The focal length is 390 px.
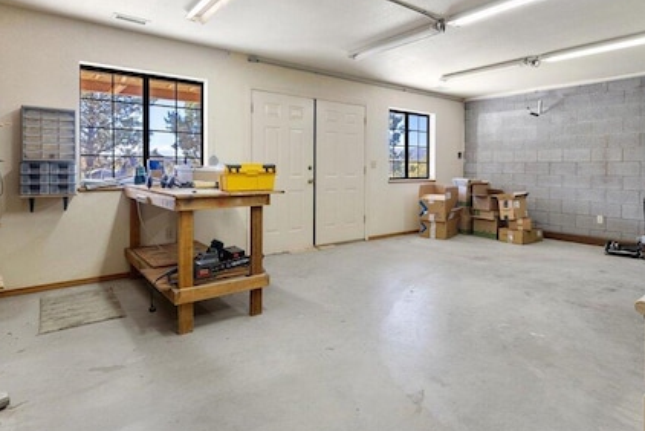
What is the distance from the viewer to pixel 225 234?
496 cm

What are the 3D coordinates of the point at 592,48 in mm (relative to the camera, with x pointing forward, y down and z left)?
(3923, -1862, -3005)

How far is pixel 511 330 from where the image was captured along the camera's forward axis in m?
2.68

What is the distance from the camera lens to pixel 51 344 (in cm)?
277

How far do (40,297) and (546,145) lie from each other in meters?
6.87

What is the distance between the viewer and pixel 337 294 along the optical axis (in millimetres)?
3622

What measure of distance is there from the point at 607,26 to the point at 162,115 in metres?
4.68

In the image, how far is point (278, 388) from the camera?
213 cm

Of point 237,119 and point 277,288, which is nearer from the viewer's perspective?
point 277,288

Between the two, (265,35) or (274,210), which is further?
(274,210)

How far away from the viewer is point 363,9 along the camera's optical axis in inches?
131

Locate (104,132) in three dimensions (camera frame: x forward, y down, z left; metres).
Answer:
(4.26, -0.88, 2.20)

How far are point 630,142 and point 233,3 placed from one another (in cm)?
560

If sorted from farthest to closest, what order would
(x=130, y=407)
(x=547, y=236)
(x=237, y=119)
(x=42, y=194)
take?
(x=547, y=236)
(x=237, y=119)
(x=42, y=194)
(x=130, y=407)

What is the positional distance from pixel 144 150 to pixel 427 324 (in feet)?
11.3

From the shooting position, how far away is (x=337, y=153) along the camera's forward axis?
19.0 feet

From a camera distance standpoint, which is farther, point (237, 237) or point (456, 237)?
point (456, 237)

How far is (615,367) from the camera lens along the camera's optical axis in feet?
7.02

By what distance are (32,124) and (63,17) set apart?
3.51 feet

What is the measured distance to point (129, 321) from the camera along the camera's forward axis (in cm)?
315

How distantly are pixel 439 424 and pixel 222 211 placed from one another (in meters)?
3.69

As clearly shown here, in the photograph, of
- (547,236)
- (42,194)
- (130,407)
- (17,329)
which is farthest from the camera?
(547,236)

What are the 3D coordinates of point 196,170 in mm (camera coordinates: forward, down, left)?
(3556, -410, 1074)
